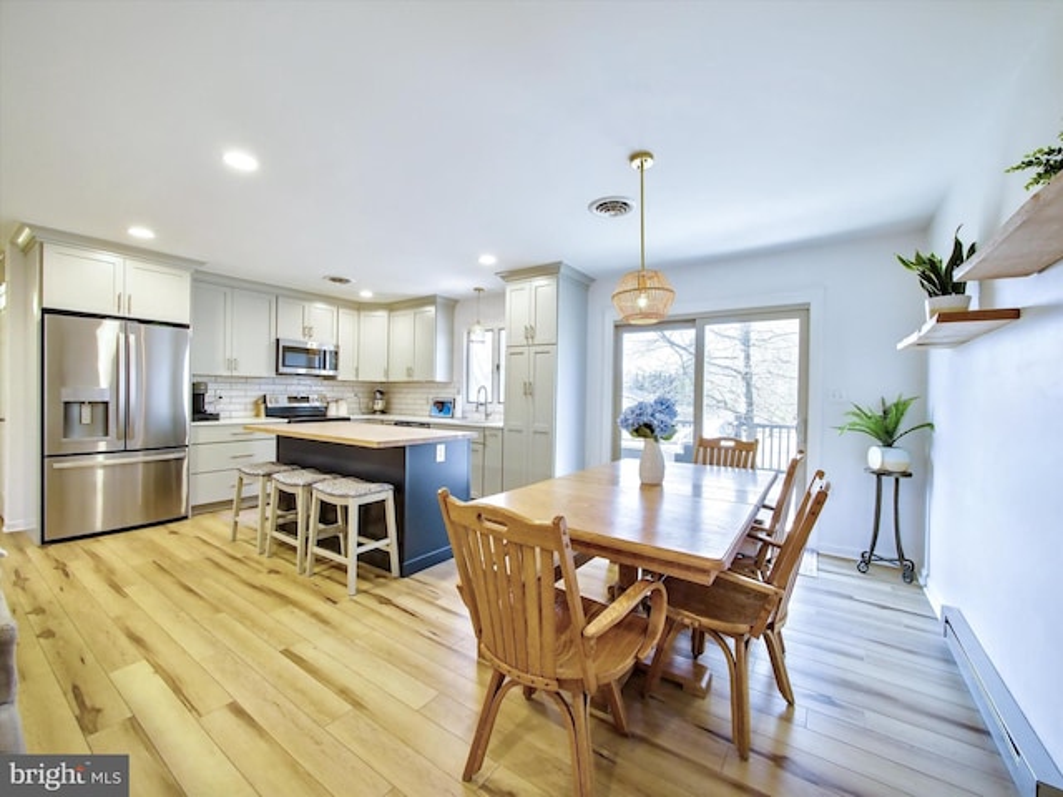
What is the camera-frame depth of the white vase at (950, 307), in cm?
206.8
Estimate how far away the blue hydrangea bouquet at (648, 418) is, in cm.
226.5
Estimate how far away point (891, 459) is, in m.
3.05
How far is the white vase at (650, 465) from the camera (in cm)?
235.5
